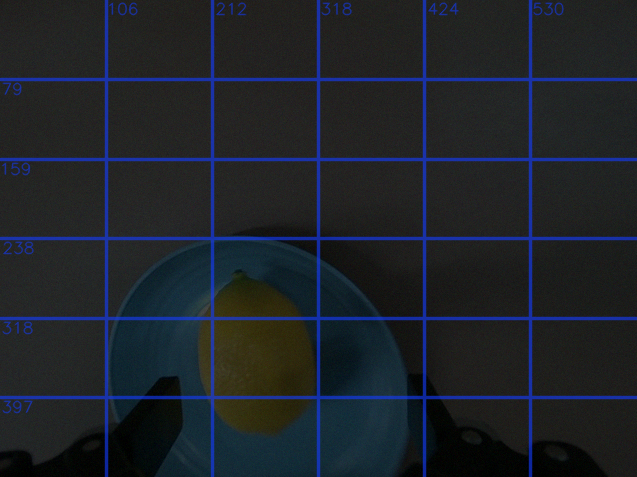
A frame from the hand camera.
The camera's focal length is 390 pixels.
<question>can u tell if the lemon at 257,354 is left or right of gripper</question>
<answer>left</answer>
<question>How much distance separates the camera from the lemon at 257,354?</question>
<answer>about 188 mm</answer>
